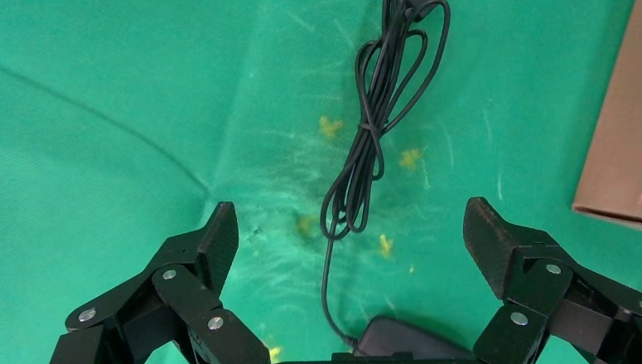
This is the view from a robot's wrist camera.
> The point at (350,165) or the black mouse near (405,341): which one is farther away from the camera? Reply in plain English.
The black mouse near (405,341), it's more distant.
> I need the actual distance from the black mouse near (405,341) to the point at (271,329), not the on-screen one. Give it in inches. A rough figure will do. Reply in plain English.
Roughly 3in.
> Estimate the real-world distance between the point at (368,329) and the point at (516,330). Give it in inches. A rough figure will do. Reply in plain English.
The distance is about 6in.
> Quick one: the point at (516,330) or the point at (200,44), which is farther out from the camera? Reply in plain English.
That would be the point at (200,44).
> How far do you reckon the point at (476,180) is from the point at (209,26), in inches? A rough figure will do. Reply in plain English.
Around 7in, point to point.
